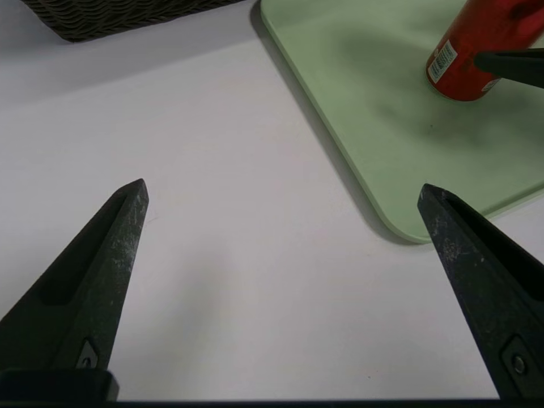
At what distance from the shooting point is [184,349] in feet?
0.720

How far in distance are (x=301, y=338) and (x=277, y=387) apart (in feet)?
0.105

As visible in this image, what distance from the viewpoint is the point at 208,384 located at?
0.700 feet

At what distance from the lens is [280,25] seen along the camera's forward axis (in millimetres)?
337

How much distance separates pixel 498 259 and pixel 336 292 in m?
0.159

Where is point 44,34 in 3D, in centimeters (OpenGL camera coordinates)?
(-19.9, 14.8, -30.7)

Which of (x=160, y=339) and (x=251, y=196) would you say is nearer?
(x=160, y=339)

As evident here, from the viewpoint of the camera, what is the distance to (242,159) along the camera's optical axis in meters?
0.277

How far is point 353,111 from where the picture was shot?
30.5 centimetres

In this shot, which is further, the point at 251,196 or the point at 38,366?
the point at 251,196

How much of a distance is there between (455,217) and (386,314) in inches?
6.10

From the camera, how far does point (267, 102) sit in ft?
0.991

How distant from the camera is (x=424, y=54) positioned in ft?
1.119

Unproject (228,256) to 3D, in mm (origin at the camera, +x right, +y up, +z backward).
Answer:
(-30, -36, -246)

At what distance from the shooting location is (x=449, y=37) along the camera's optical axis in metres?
0.287

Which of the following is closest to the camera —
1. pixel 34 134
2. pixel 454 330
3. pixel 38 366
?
pixel 38 366

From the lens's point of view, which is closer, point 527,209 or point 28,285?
point 28,285

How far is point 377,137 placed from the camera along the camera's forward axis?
0.297m

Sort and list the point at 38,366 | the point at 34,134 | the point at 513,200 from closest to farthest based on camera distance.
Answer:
the point at 38,366 → the point at 34,134 → the point at 513,200

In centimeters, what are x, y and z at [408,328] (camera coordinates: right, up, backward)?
(8.8, -8.1, -24.0)

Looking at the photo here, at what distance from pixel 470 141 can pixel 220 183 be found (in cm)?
20.8

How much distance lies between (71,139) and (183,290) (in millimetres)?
146

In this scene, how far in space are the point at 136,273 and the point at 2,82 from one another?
198 millimetres
